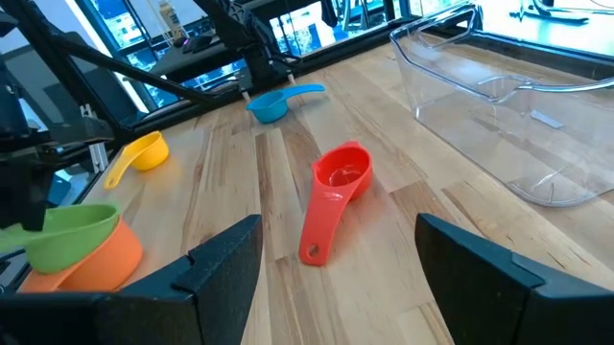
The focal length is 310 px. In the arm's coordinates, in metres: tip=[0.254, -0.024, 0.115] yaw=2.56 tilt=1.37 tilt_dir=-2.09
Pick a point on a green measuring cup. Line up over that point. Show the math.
Green measuring cup: pixel (54, 243)
Spot straight below the gripper: below the picture
Gap right in the picture ≈ -0.267 m
Gap up in the picture ≈ 0.113 m
Picture right, in the arm's axes = (cos(yaw), sin(yaw)) = (cos(2.56), sin(2.56)) = (-0.836, 0.549)
Picture up, in the arm's axes = (-sin(yaw), cos(yaw)) = (-0.549, -0.836)
Move = gap right · picture right + gap up · picture up = -0.267 · (-0.836, 0.549) + 0.113 · (-0.549, -0.836) = (0.161, -0.241) m
Goal = tip + move = (0.254, -0.024) + (0.161, -0.241) = (0.415, -0.265) m
Distance to move = √(0.161² + (-0.241)²) = 0.290 m
Lined up already (within 0.02 m)? 0.290 ≥ 0.02, so no
